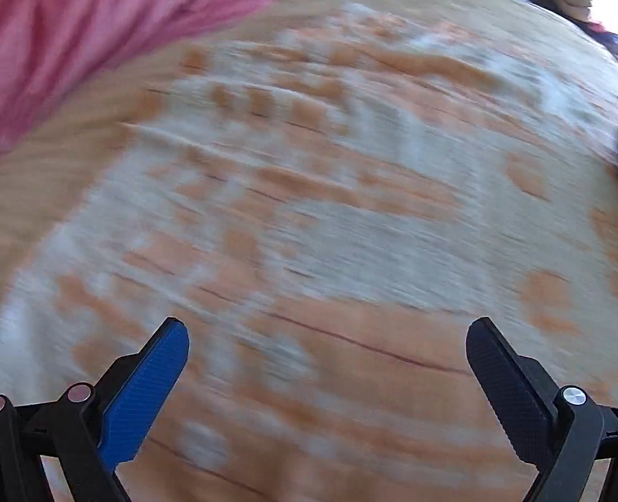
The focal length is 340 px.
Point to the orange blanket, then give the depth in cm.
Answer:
(326,219), 19.6 cm

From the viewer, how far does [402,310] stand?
15.8 centimetres

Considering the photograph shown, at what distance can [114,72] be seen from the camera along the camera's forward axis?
334 millimetres

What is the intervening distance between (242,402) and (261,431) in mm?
14

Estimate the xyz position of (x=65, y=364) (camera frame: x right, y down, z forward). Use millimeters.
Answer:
(-118, 57, 129)

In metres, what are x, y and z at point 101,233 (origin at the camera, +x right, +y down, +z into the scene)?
(-0.126, -0.009, 0.181)

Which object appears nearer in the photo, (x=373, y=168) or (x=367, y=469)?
(x=367, y=469)

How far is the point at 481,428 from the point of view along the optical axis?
123 millimetres

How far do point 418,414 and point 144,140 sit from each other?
9.85 inches

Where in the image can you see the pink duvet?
[35, 24]

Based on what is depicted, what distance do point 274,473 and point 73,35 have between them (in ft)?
1.347

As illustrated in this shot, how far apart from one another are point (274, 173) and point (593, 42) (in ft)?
5.010

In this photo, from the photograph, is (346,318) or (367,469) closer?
(367,469)

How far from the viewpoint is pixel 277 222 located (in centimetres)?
19.4

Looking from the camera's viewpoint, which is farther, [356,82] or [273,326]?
[356,82]

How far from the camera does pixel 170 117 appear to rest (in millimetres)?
250

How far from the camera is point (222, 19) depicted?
0.439 m

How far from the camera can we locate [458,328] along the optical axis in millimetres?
153

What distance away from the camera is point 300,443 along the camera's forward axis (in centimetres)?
12.0
